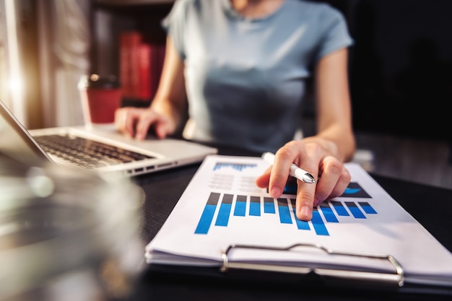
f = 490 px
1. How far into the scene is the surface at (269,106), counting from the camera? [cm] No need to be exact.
136 cm
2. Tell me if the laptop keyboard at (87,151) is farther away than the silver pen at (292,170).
yes
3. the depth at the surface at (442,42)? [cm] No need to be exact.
153 cm
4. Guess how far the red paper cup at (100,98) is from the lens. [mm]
1088 mm
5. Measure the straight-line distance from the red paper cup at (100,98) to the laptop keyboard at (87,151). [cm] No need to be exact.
24 cm
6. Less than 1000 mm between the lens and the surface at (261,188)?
yes
